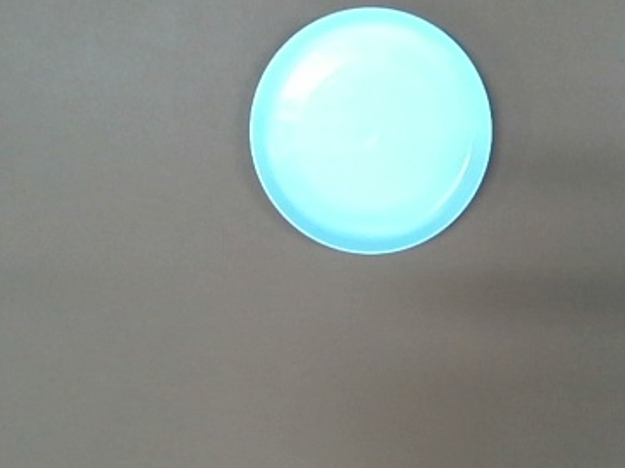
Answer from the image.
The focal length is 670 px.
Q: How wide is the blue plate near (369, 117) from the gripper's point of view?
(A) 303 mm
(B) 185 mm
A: B
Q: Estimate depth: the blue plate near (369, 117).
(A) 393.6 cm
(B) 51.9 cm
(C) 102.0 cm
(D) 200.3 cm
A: B
